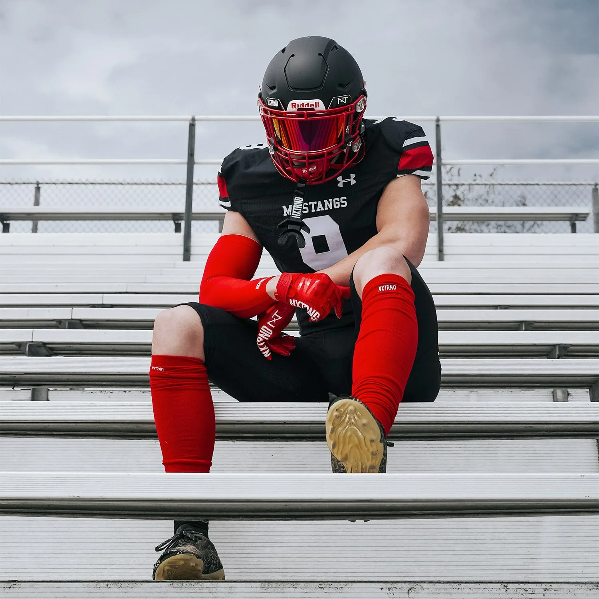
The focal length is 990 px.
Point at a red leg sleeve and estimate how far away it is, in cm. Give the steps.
Position in the image: (385, 346)
Edge pixels: (385, 433), (391, 274)
Size in the image = √((391 − 385)² + (433 − 274)²) = 159 px
Physical size ≈ 31.9 cm
Distance = focal length × physical size ÷ size in the image = 990 × 31.9 ÷ 159 = 198.6 cm
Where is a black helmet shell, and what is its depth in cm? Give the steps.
Position in the image: (312, 74)
Edge pixels: (264, 78), (361, 72)
Size in the image = √((361 − 264)² + (78 − 72)²) = 97 px
Physical size ≈ 22.8 cm
Distance = focal length × physical size ÷ size in the image = 990 × 22.8 ÷ 97 = 232.7 cm
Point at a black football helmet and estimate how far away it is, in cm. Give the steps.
Position in the image: (313, 110)
Edge pixels: (312, 38), (313, 183)
Size in the image = √((313 − 312)² + (183 − 38)²) = 145 px
Physical size ≈ 33.9 cm
Distance = focal length × physical size ÷ size in the image = 990 × 33.9 ÷ 145 = 231.5 cm
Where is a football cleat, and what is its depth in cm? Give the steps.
Position in the image: (355, 438)
Edge pixels: (338, 397), (370, 473)
Size in the image = √((370 − 338)² + (473 − 397)²) = 82 px
Physical size ≈ 15.4 cm
Distance = focal length × physical size ÷ size in the image = 990 × 15.4 ÷ 82 = 185.9 cm
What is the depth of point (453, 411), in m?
2.19
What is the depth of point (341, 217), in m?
2.41
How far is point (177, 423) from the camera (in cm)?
205.0
